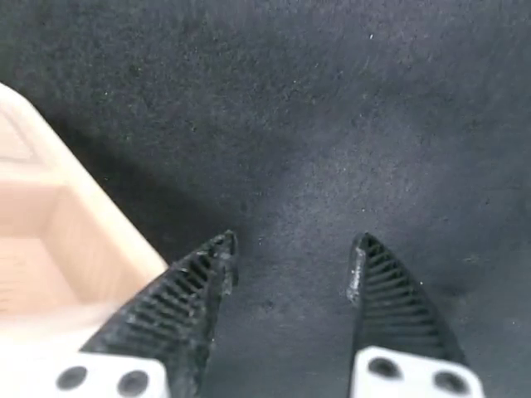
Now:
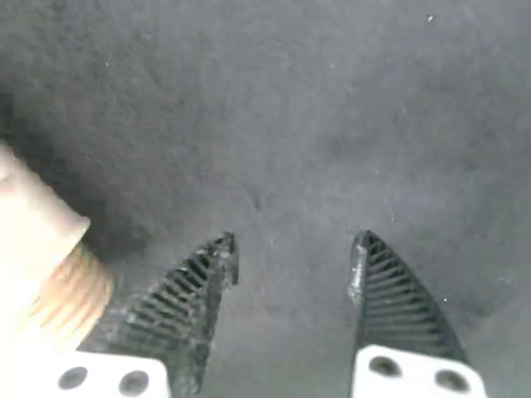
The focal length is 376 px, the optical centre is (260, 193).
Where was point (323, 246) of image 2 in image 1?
[313, 243]
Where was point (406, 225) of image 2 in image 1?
[383, 218]
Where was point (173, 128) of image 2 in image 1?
[172, 145]
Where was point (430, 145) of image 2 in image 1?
[395, 145]
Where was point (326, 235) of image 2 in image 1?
[314, 232]
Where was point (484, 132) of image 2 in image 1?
[441, 130]
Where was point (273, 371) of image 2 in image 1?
[278, 367]
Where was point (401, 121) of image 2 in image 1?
[368, 126]
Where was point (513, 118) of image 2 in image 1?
[464, 116]
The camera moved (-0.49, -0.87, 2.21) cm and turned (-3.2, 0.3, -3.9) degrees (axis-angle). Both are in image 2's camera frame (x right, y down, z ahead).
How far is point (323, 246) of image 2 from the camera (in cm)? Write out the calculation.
In image 1: (313, 243)
Lens distortion: small
Corrected for the turn = (313, 243) rotated by (3.2, -0.3, 3.9) degrees = (308, 225)
Shift in y = 225 - 246 = -21 px
Pixels from centre = 225 - 193 = 32 px
Depth = (focal length × move down - pixels from centre × move ahead) / shift = (376 × (-0.87) - 32 × 2.21) / (-21) = (-327.12 - 70.72) / (-21) = -397.84 / (-21) = 18.9 cm
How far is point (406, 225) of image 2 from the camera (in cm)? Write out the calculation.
In image 1: (383, 218)
Lens distortion: small
Corrected for the turn = (383, 218) rotated by (3.2, -0.3, 3.9) degrees = (379, 205)
Shift in x = 379 - 406 = -27 px
Pixels from centre = 379 - 260 = 119 px
Depth = (focal length × move right - pixels from centre × move ahead) / shift = (376 × (-0.49) - 119 × 2.21) / (-27) = (-184.24 - 262.99) / (-27) = -447.23 / (-27) = 16.6 cm
